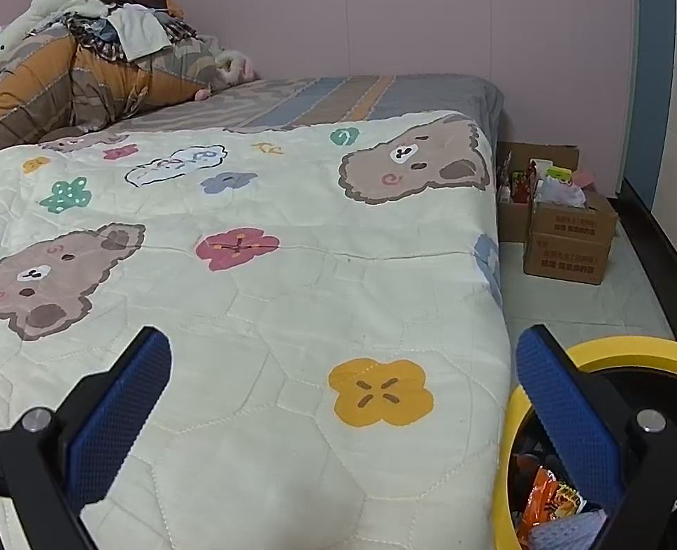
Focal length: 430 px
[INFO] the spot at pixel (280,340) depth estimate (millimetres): 300
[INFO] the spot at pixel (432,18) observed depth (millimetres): 1443
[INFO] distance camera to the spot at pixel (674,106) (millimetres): 960
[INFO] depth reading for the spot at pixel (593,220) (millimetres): 1145
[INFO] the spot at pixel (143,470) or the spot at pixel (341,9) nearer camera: spot at pixel (143,470)
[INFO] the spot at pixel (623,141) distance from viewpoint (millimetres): 1447
